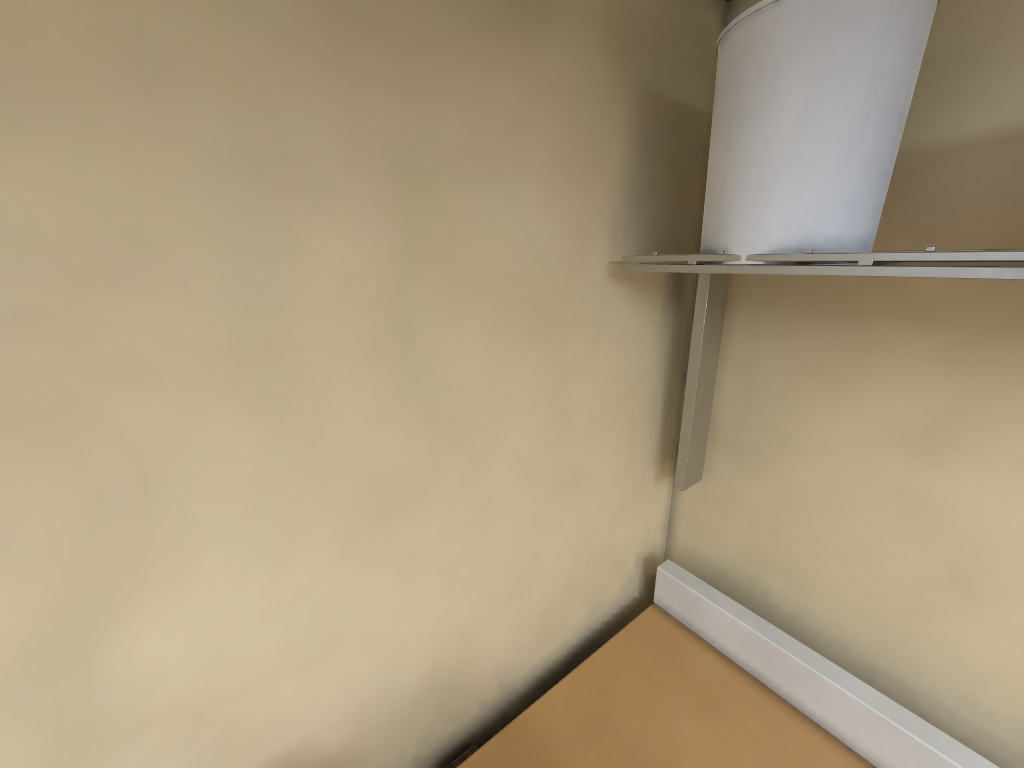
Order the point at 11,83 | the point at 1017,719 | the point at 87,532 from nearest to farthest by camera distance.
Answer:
the point at 11,83 < the point at 87,532 < the point at 1017,719

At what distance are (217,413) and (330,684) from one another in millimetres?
554

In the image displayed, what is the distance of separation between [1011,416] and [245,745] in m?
1.460

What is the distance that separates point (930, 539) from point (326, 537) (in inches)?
47.93

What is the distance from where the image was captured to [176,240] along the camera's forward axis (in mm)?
478

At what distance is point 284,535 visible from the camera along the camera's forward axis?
24.91 inches

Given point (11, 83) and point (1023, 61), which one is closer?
point (11, 83)

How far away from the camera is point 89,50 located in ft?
1.333

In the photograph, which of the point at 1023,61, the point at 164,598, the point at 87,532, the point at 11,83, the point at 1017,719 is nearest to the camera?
the point at 11,83

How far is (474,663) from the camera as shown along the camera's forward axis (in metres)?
0.971

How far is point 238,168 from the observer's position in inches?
19.56

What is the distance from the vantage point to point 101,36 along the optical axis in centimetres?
40.9

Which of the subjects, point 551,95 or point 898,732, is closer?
point 551,95

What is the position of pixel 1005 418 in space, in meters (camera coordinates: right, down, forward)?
(0.909, 0.064, 0.747)

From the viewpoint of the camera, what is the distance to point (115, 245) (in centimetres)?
44.9

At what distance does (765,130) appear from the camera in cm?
60.8

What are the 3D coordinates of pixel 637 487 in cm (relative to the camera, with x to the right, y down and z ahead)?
(38.1, 31.4, 123.3)

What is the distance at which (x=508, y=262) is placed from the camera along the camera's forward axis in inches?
30.10

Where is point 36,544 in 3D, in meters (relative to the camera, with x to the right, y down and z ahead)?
(-0.547, 0.185, 0.467)

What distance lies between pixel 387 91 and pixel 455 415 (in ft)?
1.702

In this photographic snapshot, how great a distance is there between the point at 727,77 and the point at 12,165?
2.994 ft

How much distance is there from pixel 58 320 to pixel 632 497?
123.5 cm
